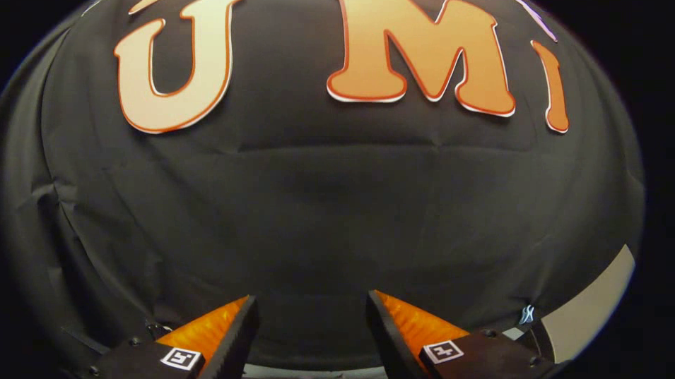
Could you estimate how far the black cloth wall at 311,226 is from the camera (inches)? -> 17.0
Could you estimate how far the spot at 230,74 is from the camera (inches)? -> 12.0
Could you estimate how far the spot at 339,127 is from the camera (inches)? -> 14.1
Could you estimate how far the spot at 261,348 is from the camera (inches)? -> 25.0
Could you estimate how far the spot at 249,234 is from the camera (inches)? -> 17.2
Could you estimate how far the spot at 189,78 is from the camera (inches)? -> 11.7
